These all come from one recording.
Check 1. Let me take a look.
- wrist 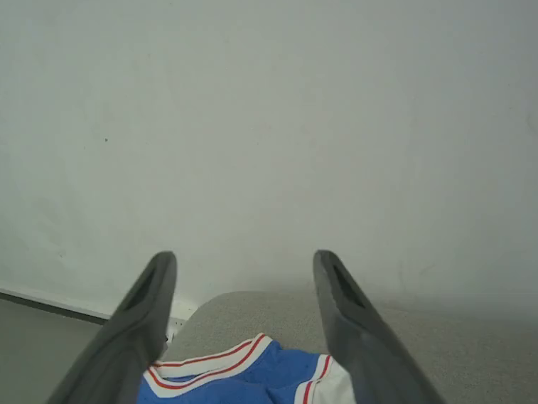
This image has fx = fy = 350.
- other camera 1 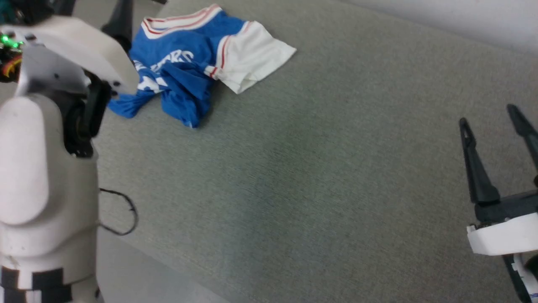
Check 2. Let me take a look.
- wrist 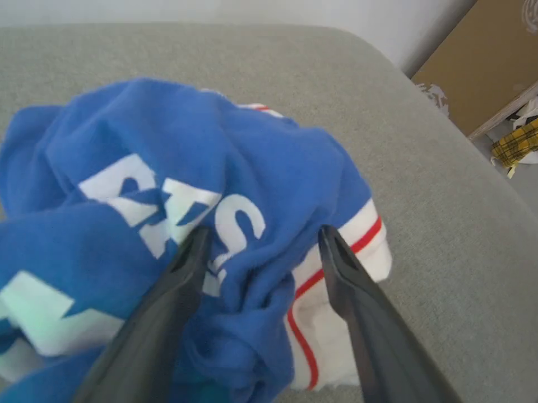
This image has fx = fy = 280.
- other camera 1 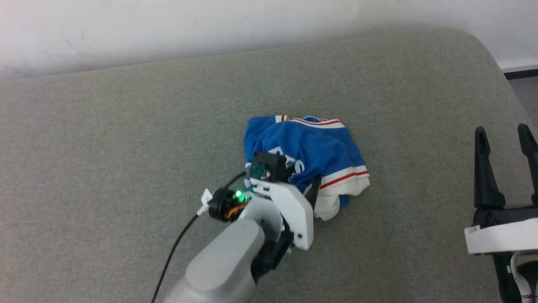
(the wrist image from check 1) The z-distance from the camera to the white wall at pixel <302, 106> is 49 cm.
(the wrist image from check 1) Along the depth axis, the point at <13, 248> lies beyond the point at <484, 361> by 60 cm.
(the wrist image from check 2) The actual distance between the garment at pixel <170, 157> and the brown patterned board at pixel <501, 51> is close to 93 cm.
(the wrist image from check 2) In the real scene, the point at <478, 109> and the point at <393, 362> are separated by 94 cm, point to point.
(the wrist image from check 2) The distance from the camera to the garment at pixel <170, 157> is 10 cm.
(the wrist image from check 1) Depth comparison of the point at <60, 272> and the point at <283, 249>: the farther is the point at <60, 272>.
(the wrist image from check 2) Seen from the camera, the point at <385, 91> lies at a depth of 33 cm.
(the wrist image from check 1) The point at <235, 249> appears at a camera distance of 69 cm.
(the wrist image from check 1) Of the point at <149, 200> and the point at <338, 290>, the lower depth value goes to the point at <338, 290>.
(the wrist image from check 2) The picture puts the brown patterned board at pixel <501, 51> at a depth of 67 cm.
